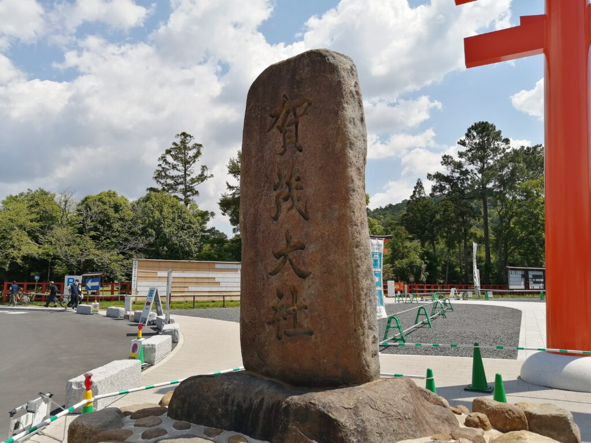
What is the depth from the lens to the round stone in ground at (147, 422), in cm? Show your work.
Opposite edges: (134, 425), (161, 419)
Actual span across the line of sight ≈ 26.4 cm
Apparent span = √((161 − 134)² + (425 − 419)²) = 28 px
Focal length ≈ 430 px
Distance from the camera = focal length × actual span ÷ apparent span = 430 × 26.4 ÷ 28 = 405.4 cm
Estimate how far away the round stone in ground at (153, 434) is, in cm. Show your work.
Opposite edges: (141, 437), (167, 431)
Actual span across the line of sight ≈ 23.1 cm
Apparent span = √((167 − 141)² + (437 − 431)²) = 27 px
Distance from the camera = focal length × actual span ÷ apparent span = 430 × 23.1 ÷ 27 = 367.9 cm
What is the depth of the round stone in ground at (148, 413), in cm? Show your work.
Opposite edges: (130, 415), (167, 409)
Actual span across the line of sight ≈ 37.8 cm
Apparent span = √((167 − 130)² + (415 − 409)²) = 37 px
Distance from the camera = focal length × actual span ÷ apparent span = 430 × 37.8 ÷ 37 = 439.3 cm
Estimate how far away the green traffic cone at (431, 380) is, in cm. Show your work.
Opposite edges: (428, 367), (432, 392)
Actual span across the line of sight ≈ 30.9 cm
Apparent span = √((432 − 428)² + (392 − 367)²) = 25 px
Distance from the camera = focal length × actual span ÷ apparent span = 430 × 30.9 ÷ 25 = 531.5 cm
